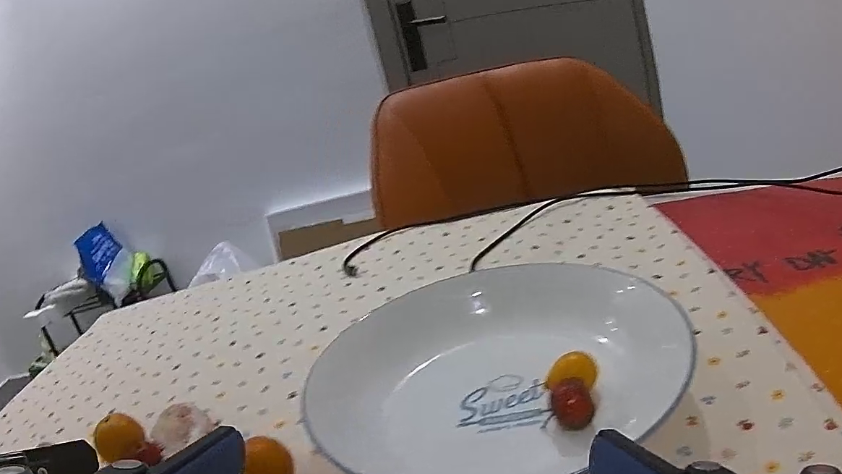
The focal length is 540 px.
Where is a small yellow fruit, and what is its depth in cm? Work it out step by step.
Location: (577, 365)
Edge pixels: (549, 370), (598, 370)
Apparent span = 598 - 549 = 49 px
Real span: about 2.6 cm
Distance = focal length * real span / apparent span = 540 * 2.6 / 49 = 28.7 cm
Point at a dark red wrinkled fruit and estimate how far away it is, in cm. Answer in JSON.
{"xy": [573, 407], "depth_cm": 24.3}
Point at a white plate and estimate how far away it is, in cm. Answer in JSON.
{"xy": [425, 401], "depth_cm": 30.6}
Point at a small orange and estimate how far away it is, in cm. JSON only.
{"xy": [268, 473], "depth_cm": 24.9}
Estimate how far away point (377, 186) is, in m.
0.658
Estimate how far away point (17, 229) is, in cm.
189.6
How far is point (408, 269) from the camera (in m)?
0.507
